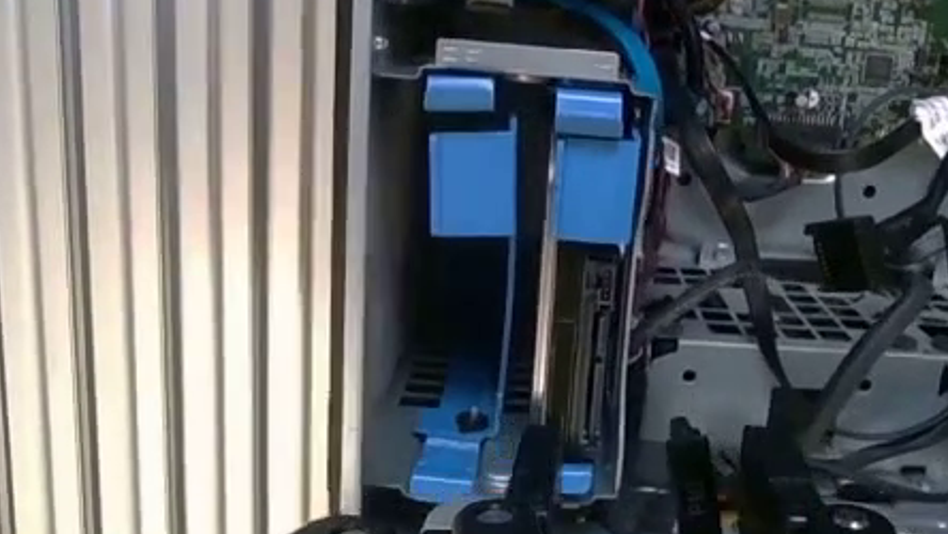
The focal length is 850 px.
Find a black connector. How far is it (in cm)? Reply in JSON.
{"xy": [852, 259], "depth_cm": 16.1}
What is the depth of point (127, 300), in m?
0.373
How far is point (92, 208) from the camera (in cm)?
36.3
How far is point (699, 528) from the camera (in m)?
0.159
